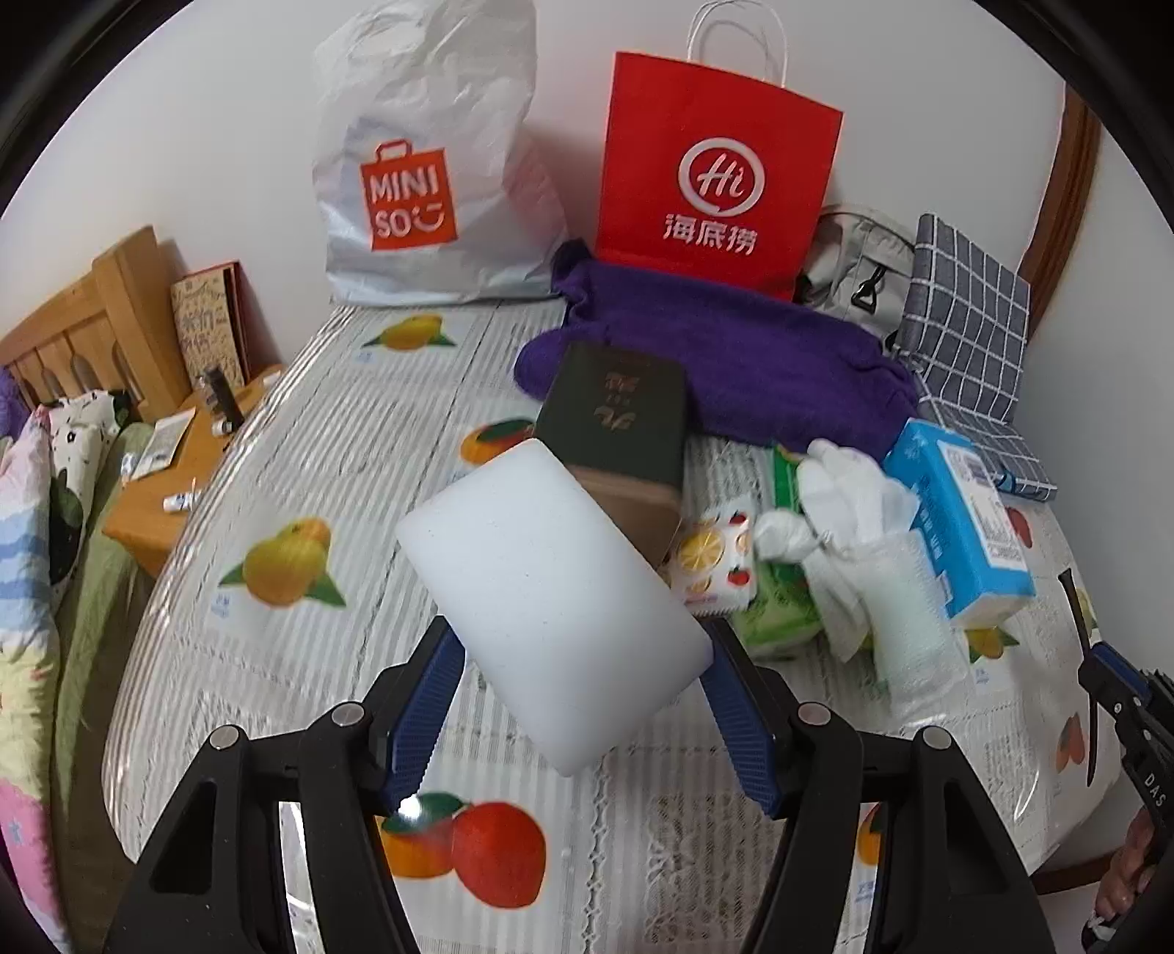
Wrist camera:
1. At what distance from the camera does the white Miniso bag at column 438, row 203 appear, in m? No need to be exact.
0.30 metres, roughly.
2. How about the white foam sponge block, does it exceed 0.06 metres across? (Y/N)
N
